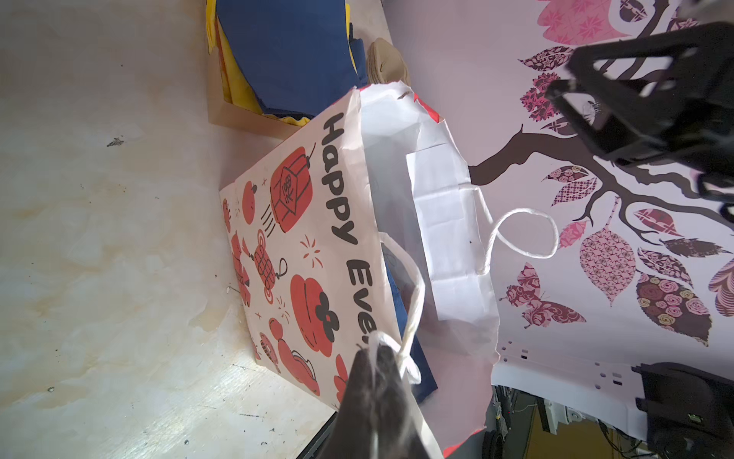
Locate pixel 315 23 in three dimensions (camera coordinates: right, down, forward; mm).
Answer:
(-85, -277, 390)

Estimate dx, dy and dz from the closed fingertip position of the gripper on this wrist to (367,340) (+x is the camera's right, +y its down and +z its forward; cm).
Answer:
(-0.1, 1.2, 4.7)

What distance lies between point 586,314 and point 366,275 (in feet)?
2.395

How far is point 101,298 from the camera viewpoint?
23.6 cm

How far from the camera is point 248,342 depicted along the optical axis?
319 millimetres

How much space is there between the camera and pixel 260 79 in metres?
0.309

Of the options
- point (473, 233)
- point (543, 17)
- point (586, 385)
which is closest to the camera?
point (473, 233)

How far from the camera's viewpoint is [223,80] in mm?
282

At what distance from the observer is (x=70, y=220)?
22.8 centimetres

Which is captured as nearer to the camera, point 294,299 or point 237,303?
point 294,299

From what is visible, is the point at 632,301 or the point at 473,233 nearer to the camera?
the point at 473,233

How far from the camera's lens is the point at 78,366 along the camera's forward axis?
221 millimetres

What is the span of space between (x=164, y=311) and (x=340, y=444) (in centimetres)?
29.8

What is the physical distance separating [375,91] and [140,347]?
0.311 meters

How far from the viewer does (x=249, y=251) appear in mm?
243

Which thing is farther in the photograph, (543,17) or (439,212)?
(543,17)

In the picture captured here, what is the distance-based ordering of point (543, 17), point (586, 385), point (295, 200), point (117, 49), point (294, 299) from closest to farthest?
point (295, 200) → point (294, 299) → point (117, 49) → point (586, 385) → point (543, 17)

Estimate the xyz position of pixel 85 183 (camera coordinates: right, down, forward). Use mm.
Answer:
(-264, -30, 237)

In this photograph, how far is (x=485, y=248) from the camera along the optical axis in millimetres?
224

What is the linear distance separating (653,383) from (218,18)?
2.197ft

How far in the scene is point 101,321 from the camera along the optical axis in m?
0.234

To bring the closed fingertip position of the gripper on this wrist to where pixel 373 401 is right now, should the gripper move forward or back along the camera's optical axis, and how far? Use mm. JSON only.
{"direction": "back", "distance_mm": 26}

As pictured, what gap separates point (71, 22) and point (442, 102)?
25.41 inches

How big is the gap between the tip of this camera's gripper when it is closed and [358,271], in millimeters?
49

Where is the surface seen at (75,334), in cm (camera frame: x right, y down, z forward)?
(-25.6, 9.4, 22.2)

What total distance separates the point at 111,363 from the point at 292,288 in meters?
0.199

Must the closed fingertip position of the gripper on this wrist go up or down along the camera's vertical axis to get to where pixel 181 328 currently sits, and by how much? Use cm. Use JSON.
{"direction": "down", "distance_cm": 5.9}
